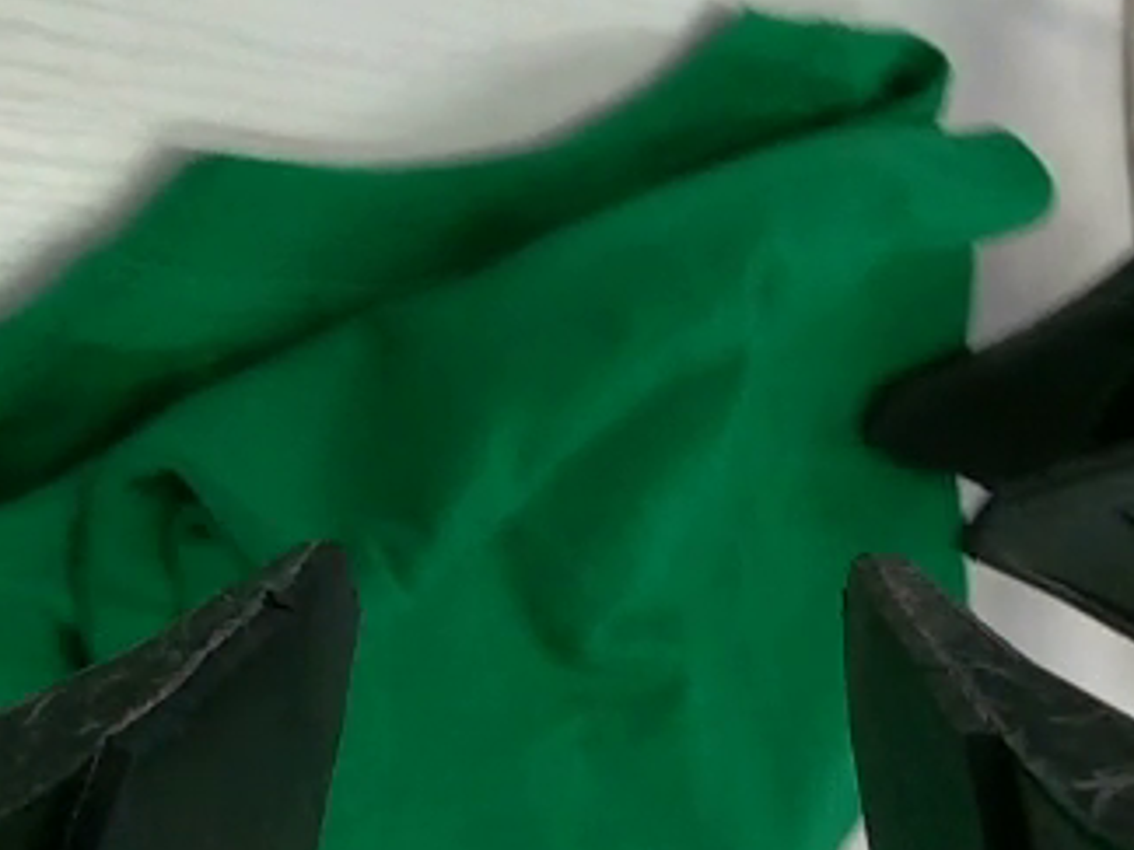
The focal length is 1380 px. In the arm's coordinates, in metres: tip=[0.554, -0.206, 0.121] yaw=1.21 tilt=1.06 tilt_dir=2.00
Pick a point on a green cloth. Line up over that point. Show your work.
Green cloth: pixel (565, 376)
Going straight down, the gripper lands at: (249, 486)
Offset right in the picture: about 0.047 m
Offset up in the picture: about 0.010 m
Picture right, in the arm's axes = (cos(yaw), sin(yaw)) = (cos(1.21), sin(1.21)) = (0.353, 0.936)
Picture up, in the arm's axes = (-sin(yaw), cos(yaw)) = (-0.936, 0.353)
Move = offset right * picture right + offset up * picture up = 0.047 * (0.353, 0.936) + 0.010 * (-0.936, 0.353) = (0.007, 0.048) m
Target = tip + move = (0.554, -0.206) + (0.007, 0.048) = (0.561, -0.158) m
Length of the move = sqrt(0.007^2 + 0.048^2) = 0.049 m
Lined up before the move (within 0.02 m)? 0.049 >= 0.02, so no
